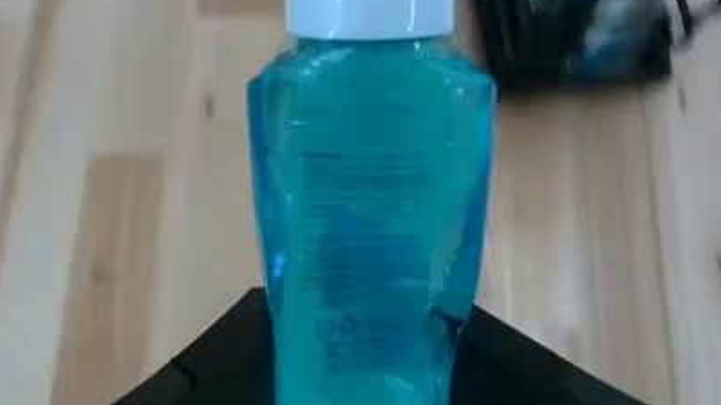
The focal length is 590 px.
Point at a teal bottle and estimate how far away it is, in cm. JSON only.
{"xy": [364, 230], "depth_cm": 8.1}
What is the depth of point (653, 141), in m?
0.26
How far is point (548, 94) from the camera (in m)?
0.27
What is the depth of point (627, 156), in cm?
25.5
